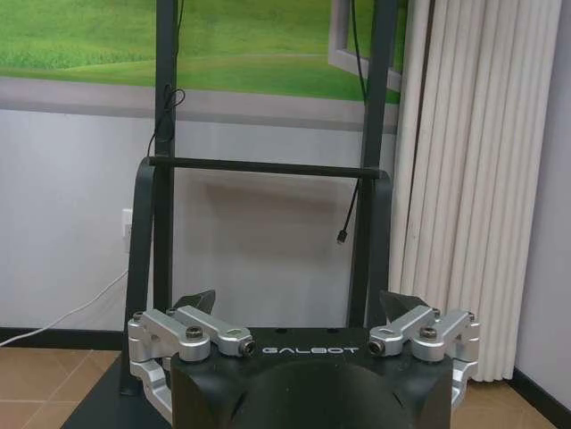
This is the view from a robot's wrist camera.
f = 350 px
The distance between the lens and the surface at (481,411) is 34.5in.
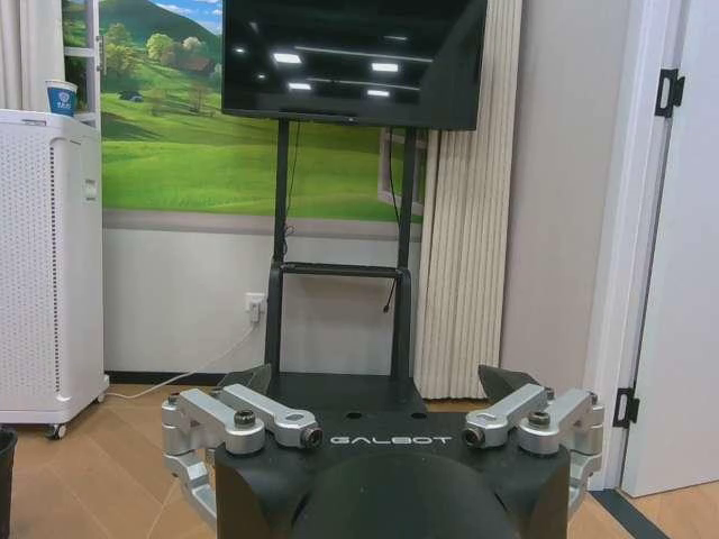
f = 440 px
The distance between the lens and the surface at (691,221) is 49.0in.
